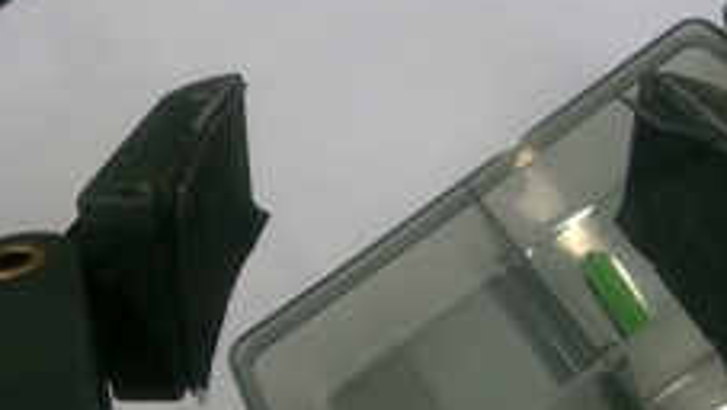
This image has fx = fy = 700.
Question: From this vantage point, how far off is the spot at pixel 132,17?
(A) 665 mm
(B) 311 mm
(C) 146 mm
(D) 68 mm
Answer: B

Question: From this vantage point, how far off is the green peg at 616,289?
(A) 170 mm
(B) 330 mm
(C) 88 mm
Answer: A

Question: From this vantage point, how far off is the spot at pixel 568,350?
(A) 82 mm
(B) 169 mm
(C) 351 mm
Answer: B

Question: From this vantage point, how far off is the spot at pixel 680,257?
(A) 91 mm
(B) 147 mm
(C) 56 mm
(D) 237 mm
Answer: A

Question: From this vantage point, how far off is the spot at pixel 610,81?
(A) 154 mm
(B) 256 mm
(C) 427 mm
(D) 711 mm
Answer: A

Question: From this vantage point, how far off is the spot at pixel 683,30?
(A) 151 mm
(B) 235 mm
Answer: A

